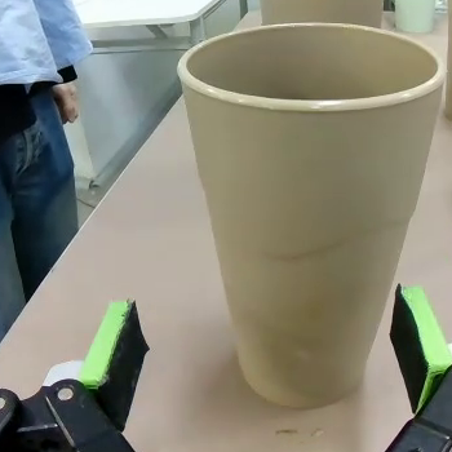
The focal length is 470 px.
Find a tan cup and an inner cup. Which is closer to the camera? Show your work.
Tan cup: at (314, 115), depth ≈ 11.7 cm
Inner cup: at (288, 66), depth ≈ 19.5 cm
Compare the depths: 11.7 < 19.5
Closer: tan cup
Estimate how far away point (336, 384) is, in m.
0.196
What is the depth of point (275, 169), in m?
0.131
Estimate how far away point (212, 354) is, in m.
0.239
